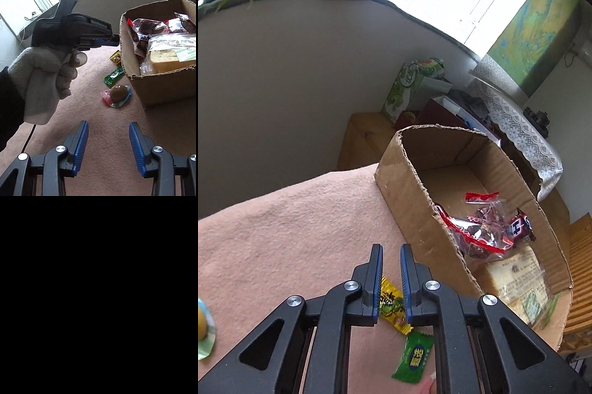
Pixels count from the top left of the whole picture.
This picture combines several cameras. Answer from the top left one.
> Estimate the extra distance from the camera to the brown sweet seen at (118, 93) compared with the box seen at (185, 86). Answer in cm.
The camera's distance to the brown sweet seen at (118, 93) is greater than its distance to the box seen at (185, 86) by 7.8 cm.
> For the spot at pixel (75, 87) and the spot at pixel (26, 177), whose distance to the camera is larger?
Of the spot at pixel (75, 87) and the spot at pixel (26, 177), the camera is farther from the spot at pixel (75, 87).
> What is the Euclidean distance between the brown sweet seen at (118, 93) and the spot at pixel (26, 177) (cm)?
The direct distance between the brown sweet seen at (118, 93) and the spot at pixel (26, 177) works out to 15.5 cm.
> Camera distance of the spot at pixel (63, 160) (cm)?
The estimated depth of the spot at pixel (63, 160) from the camera is 7.2 cm.
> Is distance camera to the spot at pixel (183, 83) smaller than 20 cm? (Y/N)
Y
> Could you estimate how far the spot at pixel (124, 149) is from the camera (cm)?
The spot at pixel (124, 149) lies at roughly 14.0 cm from the camera.
